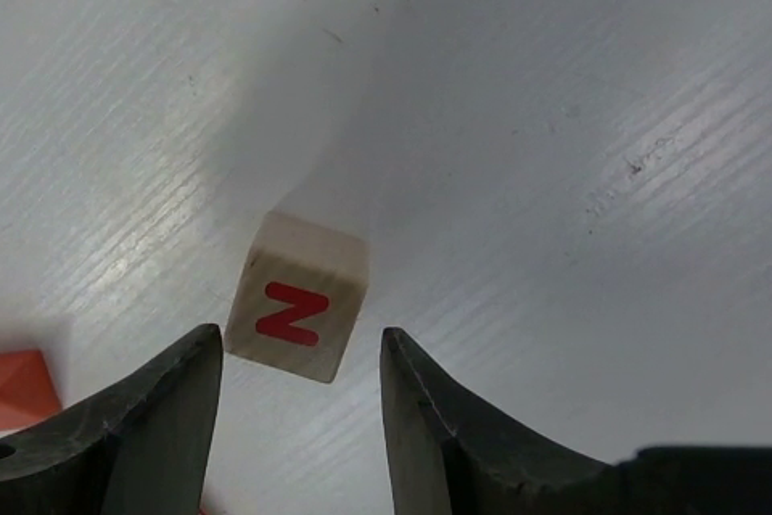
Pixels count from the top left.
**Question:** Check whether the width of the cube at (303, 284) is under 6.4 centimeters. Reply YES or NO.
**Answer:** YES

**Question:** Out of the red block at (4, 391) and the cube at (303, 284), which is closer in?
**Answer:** the cube

